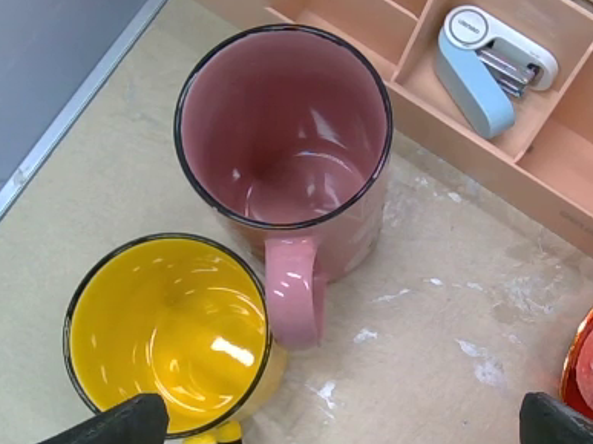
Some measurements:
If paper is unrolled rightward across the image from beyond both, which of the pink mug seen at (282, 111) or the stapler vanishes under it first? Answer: The pink mug.
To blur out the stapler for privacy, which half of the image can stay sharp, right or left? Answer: Left.
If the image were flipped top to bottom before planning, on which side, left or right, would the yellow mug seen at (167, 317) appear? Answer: Left.
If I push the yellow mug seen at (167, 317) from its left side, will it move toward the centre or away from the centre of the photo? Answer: Toward the centre.
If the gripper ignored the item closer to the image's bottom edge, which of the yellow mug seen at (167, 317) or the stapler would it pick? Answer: The stapler.
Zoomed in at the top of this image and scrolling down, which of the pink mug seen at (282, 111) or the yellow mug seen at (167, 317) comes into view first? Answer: The pink mug.
